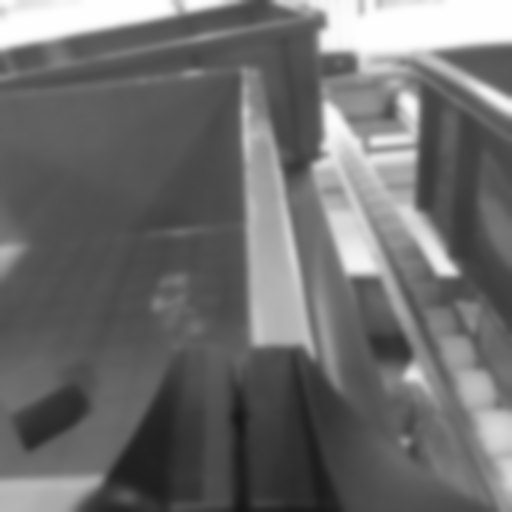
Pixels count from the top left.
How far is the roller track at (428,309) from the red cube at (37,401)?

11.8 in

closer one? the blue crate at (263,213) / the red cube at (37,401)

Closer: the blue crate

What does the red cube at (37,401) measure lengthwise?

It measures roughly 1.9 in.

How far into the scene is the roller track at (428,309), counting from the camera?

Estimated at 16.9 in.

